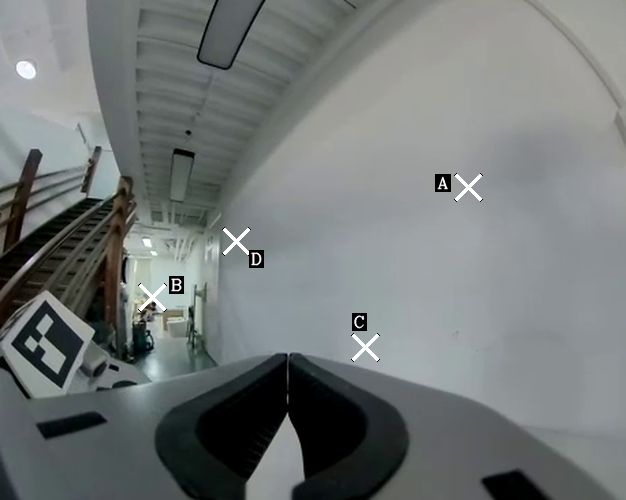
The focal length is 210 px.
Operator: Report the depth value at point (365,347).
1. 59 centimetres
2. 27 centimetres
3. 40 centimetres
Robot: 1
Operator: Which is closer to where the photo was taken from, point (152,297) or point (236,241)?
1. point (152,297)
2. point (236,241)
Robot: 2
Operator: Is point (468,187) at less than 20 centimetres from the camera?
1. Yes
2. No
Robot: 2
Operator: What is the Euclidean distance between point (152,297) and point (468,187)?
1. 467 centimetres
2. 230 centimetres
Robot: 1
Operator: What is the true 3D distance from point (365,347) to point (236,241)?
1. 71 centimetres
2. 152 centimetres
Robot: 2
